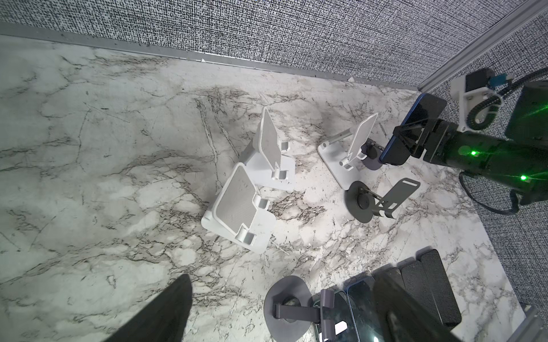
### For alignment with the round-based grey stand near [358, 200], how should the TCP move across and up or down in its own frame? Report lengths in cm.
right: 16.9 cm, down: 14.2 cm

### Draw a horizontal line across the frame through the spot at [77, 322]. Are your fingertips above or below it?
above

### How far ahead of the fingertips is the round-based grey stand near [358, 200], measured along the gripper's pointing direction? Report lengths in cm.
28.3 cm

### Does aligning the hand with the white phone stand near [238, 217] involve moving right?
no

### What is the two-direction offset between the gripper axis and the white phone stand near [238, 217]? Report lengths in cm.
left: 5.1 cm, down: 6.2 cm

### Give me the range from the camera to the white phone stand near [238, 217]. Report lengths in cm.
23.7 cm

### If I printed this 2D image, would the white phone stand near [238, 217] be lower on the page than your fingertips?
no

